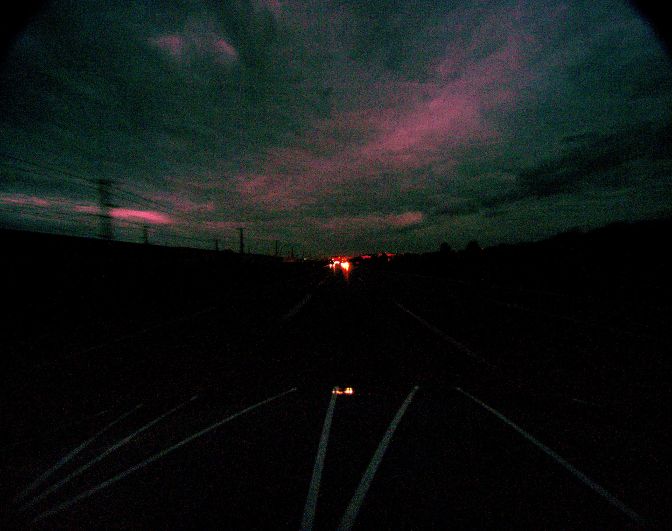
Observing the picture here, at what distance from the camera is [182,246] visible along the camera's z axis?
32.1 metres

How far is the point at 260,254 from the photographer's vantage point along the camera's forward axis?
63.9m

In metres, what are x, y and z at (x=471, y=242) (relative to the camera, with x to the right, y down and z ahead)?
(37.09, -7.17, 65.32)

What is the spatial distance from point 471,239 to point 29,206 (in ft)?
262

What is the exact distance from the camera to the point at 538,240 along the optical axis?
48970 millimetres

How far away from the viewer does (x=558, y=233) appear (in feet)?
140

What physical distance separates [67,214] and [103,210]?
4109mm

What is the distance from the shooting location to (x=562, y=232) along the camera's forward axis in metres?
47.0

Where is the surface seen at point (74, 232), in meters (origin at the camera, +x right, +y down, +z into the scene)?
(-35.78, -4.88, 32.15)

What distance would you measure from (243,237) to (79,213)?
47568 millimetres

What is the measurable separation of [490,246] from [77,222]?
278 feet

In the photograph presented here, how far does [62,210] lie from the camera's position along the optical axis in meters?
25.8

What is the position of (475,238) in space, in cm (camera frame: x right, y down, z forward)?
(3818, -817, 6539)

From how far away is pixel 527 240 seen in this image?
55157 mm

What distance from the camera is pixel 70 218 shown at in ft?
99.5

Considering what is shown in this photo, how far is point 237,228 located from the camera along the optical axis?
74964 mm
